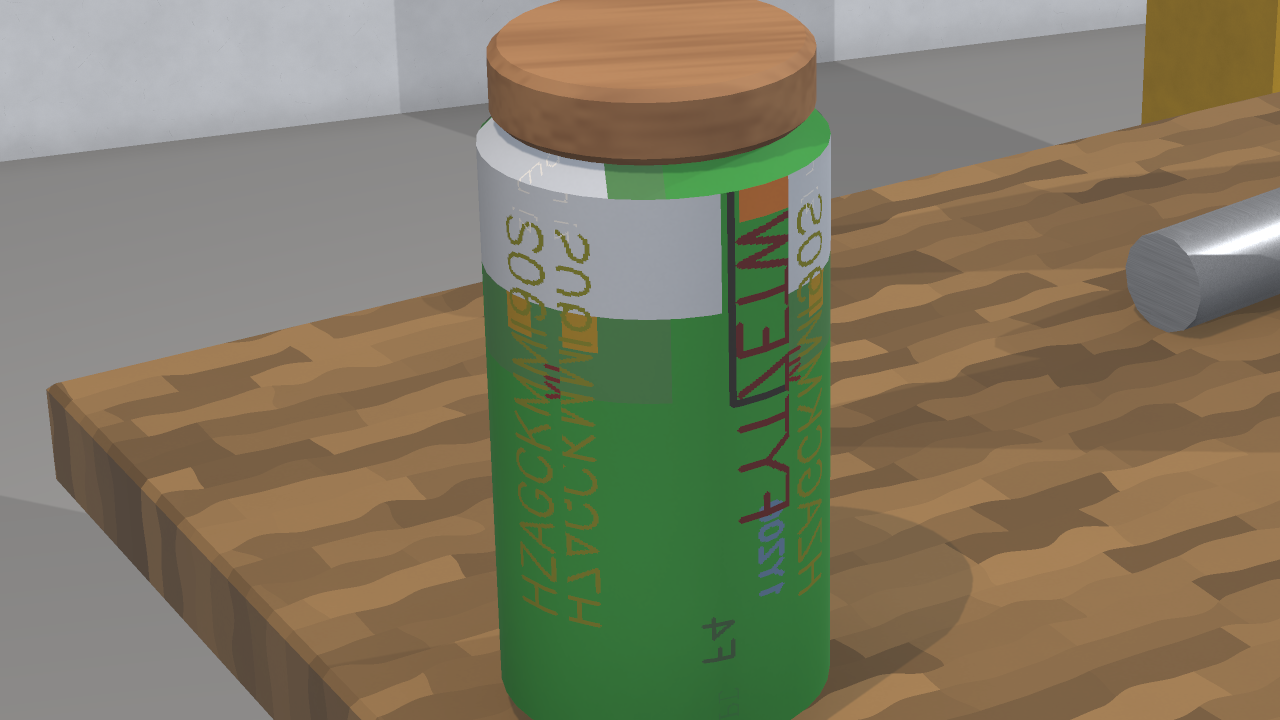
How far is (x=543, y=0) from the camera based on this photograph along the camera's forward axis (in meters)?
3.224

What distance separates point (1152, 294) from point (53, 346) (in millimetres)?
1996

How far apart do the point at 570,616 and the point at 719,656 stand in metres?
0.031

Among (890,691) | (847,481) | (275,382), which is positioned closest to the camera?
(890,691)

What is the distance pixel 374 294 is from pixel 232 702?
70.5 cm

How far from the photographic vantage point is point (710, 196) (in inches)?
22.98

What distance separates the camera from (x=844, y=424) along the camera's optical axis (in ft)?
2.559

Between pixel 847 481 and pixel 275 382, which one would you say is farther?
pixel 275 382

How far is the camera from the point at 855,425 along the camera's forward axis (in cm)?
77.9

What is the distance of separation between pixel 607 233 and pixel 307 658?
0.147 metres

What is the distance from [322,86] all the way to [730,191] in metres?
2.642

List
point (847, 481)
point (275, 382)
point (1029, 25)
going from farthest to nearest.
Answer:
point (1029, 25) → point (275, 382) → point (847, 481)

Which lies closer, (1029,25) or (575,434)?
(575,434)

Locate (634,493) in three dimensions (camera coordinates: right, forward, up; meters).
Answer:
(-0.001, 0.608, -0.026)

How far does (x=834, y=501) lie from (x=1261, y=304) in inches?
6.40

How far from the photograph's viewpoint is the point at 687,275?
0.589m

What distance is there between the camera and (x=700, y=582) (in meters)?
0.617

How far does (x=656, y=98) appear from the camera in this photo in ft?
1.895

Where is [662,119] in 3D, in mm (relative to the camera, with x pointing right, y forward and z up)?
(4, 579, 44)

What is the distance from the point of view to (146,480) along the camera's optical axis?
76.2cm

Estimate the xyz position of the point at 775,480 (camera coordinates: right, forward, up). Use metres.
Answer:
(0.026, 0.616, -0.024)

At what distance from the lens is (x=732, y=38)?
603mm
